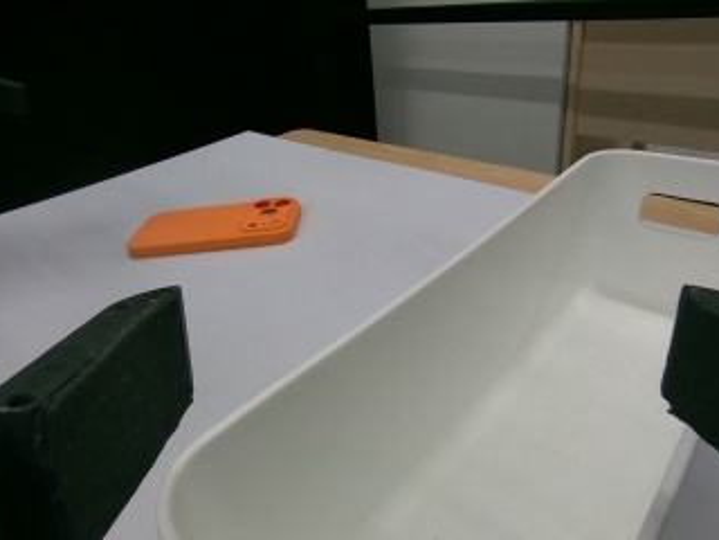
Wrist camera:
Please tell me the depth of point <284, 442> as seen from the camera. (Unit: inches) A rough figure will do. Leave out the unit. 6
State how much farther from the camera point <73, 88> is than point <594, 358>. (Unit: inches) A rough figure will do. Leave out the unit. 33
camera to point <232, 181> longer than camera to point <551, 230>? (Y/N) Y
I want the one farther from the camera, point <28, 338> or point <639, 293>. point <28, 338>
